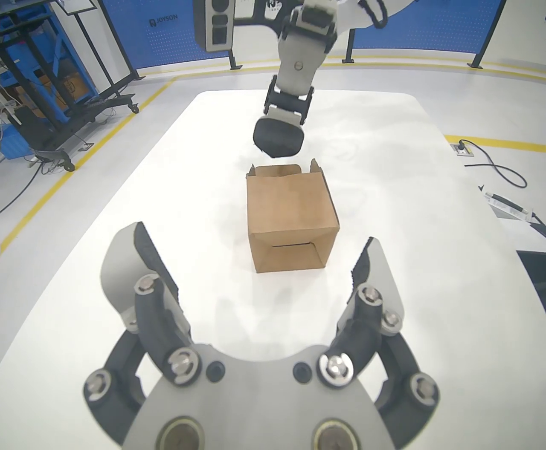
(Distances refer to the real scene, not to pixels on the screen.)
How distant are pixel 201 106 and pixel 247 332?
56.7cm

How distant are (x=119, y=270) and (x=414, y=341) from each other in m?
0.245

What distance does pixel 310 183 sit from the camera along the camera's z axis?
20.6 centimetres

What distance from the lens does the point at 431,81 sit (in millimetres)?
1908

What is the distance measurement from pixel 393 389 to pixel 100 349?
0.844 ft

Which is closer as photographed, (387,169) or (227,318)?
(227,318)

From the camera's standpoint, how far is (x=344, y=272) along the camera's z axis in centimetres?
23.4

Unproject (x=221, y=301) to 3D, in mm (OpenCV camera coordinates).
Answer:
(-43, 79, 221)

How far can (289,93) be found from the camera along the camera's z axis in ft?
0.715

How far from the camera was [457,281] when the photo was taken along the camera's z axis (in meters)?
0.214

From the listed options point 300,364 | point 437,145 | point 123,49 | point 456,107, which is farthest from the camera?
point 123,49

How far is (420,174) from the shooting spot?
32.4 centimetres

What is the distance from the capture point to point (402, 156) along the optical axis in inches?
14.04

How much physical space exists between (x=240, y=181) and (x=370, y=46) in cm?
315.3

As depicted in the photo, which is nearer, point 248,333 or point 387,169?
point 248,333

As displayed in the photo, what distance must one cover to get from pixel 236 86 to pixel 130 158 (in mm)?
1463

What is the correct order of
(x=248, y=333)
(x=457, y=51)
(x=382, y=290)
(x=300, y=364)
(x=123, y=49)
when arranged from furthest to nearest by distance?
1. (x=123, y=49)
2. (x=457, y=51)
3. (x=248, y=333)
4. (x=382, y=290)
5. (x=300, y=364)

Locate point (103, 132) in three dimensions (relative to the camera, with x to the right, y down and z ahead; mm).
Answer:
(-1564, -954, 1939)

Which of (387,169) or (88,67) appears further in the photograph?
(88,67)

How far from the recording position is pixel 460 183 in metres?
0.306

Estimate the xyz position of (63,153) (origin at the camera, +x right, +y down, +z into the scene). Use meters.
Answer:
(-1.536, -0.586, 1.489)

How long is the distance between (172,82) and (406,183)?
129.15 inches

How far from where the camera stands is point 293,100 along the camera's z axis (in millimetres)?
224
